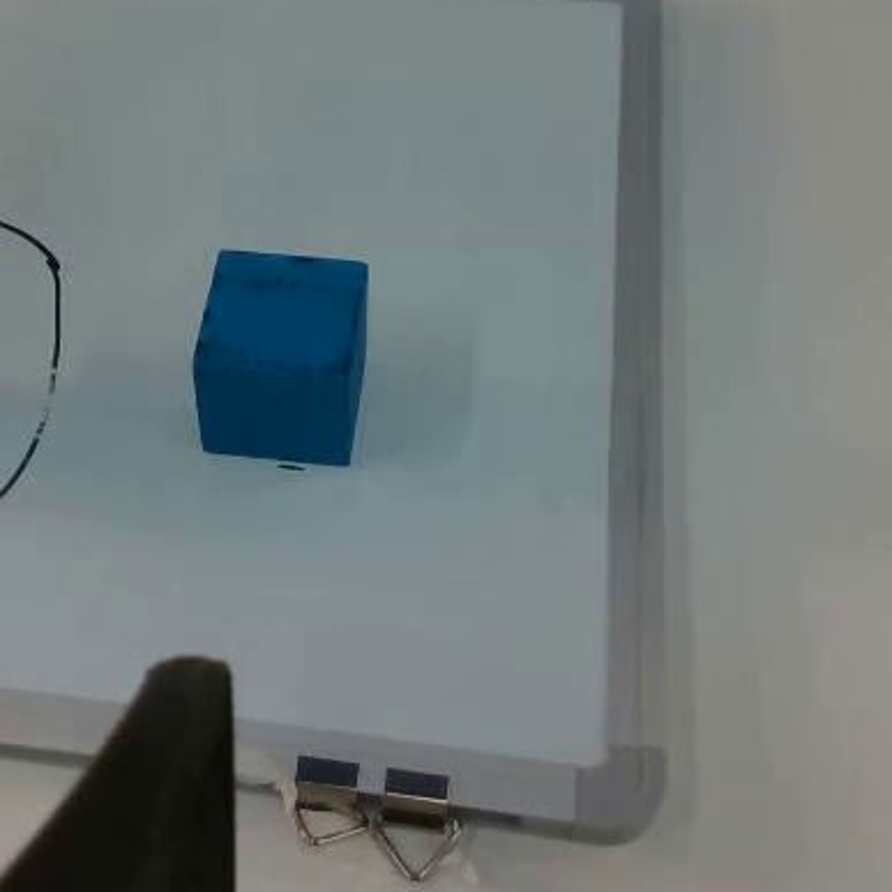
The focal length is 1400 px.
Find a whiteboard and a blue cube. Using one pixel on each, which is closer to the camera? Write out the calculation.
Whiteboard: pixel (420, 125), depth ≈ 57.9 cm
Blue cube: pixel (282, 339), depth ≈ 43.9 cm
Compare the depths: 43.9 < 57.9
Closer: blue cube
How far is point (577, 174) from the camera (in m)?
0.556
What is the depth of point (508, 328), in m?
0.506
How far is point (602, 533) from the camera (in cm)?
44.9
